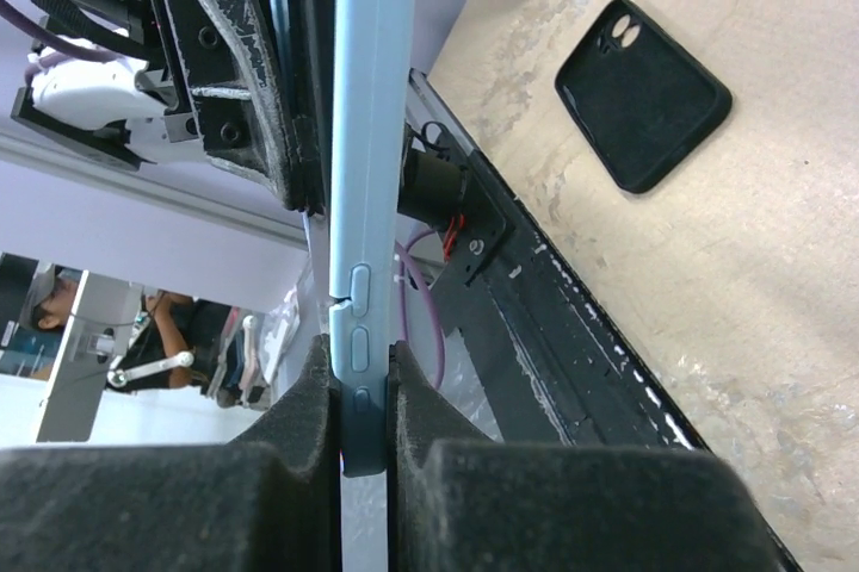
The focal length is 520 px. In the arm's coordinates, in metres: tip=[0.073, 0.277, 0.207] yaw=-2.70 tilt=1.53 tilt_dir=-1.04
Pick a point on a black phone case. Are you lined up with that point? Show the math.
Black phone case: pixel (647, 101)
Spot straight below the gripper: (783, 438)
Gap right in the picture ≈ 0.010 m, ignoring height (the point only appears left of the landing spot because of the viewpoint)
Gap up in the picture ≈ 0.214 m
Picture right, in the arm's axes = (cos(yaw), sin(yaw)) = (cos(-2.70), sin(-2.70)) = (-0.904, -0.427)
Picture up, in the arm's axes = (-sin(yaw), cos(yaw)) = (0.427, -0.904)
Move = gap right × picture right + gap up × picture up = 0.010 × (-0.904, -0.427) + 0.214 × (0.427, -0.904) = (0.082, -0.198) m
Goal = tip + move = (0.073, 0.277) + (0.082, -0.198) = (0.155, 0.079) m
Distance to move = √(0.082² + (-0.198)²) = 0.214 m
Lined up (within 0.02 m)? 0.214 ≥ 0.02, so no
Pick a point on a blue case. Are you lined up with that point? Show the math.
Blue case: pixel (358, 74)
Spot straight below the gripper: (783, 438)
Gap right in the picture ≈ 0.077 m, ignoring height (the point only appears left of the landing spot because of the viewpoint)
Gap up in the picture ≈ 0.002 m
Picture right, in the arm's axes = (cos(yaw), sin(yaw)) = (cos(-2.70), sin(-2.70)) = (-0.904, -0.427)
Picture up, in the arm's axes = (-sin(yaw), cos(yaw)) = (0.427, -0.904)
Move = gap right × picture right + gap up × picture up = 0.077 × (-0.904, -0.427) + 0.002 × (0.427, -0.904) = (-0.069, -0.035) m
Goal = tip + move = (0.073, 0.277) + (-0.069, -0.035) = (0.004, 0.242) m
Distance to move = √((-0.069)² + (-0.035)²) = 0.077 m
Lined up (within 0.02 m)? 0.077 ≥ 0.02, so no
